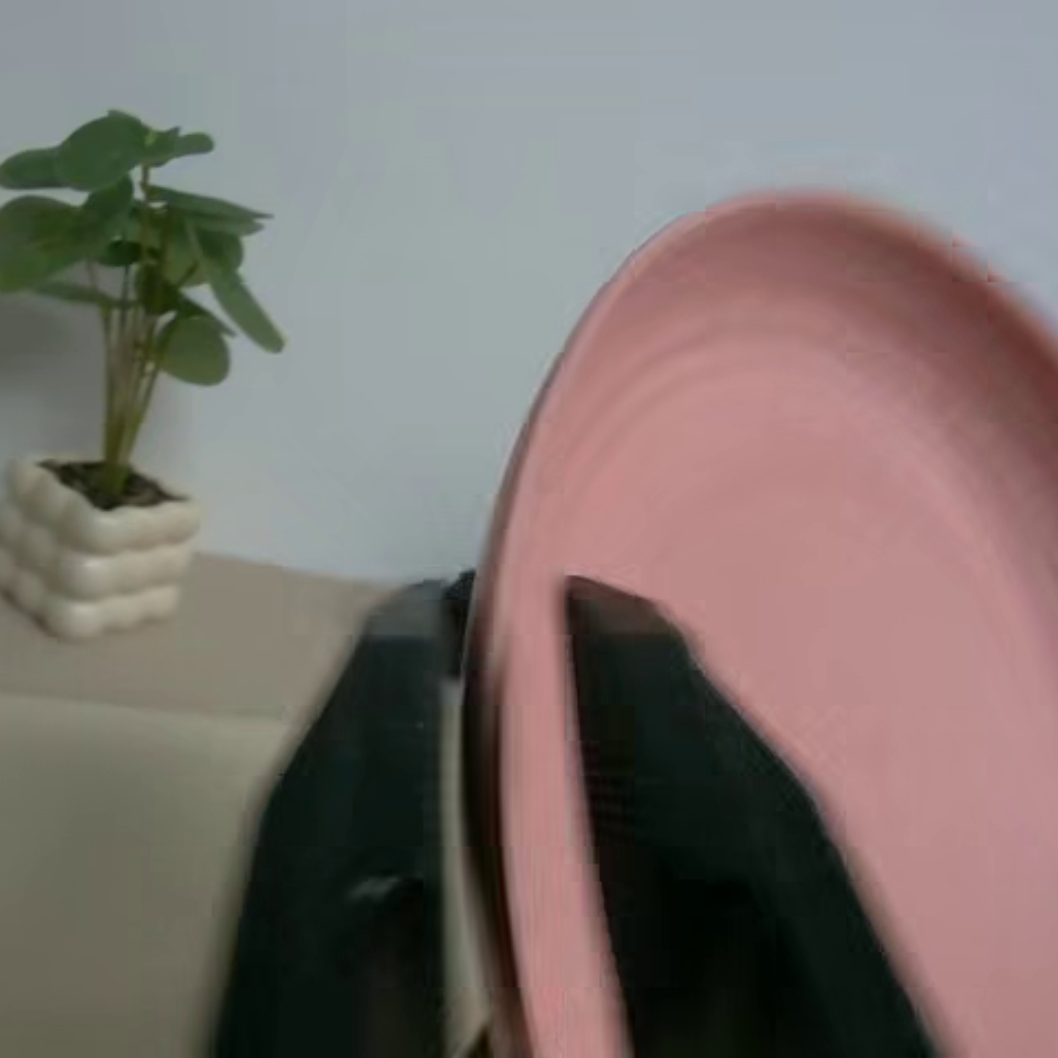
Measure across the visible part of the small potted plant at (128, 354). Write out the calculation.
True size ≈ 27.3 cm
Edges: (115, 111), (144, 619)
Size in pixels = sqrt((144 - 115)^2 + (619 - 111)^2) = 509 px
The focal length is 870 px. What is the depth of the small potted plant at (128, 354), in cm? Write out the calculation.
Depth = focal length * true size / size in pixels = 870 * 27.3 / 509 = 46.7 cm
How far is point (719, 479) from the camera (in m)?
0.149
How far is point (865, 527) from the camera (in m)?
0.167
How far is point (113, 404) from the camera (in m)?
0.490
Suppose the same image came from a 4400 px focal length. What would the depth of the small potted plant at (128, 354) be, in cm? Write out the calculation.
Depth = focal length * true size / size in pixels = 4400 * 27.3 / 509 = 236.0 cm
